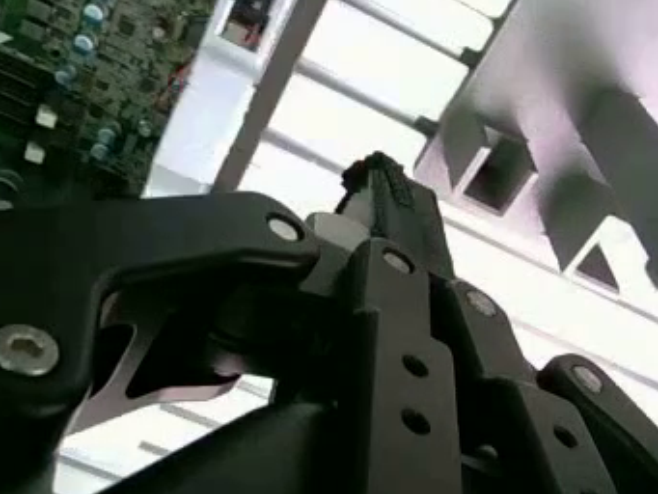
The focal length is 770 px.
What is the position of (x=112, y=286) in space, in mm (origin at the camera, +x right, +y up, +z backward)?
(-25, -5, -90)

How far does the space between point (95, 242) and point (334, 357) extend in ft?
0.117

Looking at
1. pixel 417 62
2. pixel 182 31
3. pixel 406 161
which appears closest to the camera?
pixel 182 31

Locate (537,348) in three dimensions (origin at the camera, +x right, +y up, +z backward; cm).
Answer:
(12.3, -6.0, -44.8)

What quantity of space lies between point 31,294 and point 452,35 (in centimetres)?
30.7

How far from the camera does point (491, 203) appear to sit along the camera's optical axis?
0.353 meters

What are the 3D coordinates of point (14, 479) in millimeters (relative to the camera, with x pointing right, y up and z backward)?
(-31, -23, -76)

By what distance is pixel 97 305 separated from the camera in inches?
3.36

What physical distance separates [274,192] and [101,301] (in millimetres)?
318

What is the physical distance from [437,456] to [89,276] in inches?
1.74

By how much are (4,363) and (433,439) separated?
4.5 centimetres

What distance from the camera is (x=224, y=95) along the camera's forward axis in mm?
198

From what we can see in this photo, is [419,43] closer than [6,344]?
No

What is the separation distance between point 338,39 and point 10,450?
0.312 metres

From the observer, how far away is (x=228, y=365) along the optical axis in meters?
0.113

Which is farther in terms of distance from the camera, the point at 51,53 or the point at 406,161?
the point at 406,161

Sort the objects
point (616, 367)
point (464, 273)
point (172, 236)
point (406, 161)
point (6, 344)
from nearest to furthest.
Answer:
point (6, 344), point (172, 236), point (406, 161), point (464, 273), point (616, 367)

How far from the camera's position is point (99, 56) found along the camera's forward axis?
13.75 inches

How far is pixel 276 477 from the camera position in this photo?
0.079m

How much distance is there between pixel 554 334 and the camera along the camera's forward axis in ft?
1.454

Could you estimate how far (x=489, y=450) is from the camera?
101 millimetres

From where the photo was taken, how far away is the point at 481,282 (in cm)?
42.6
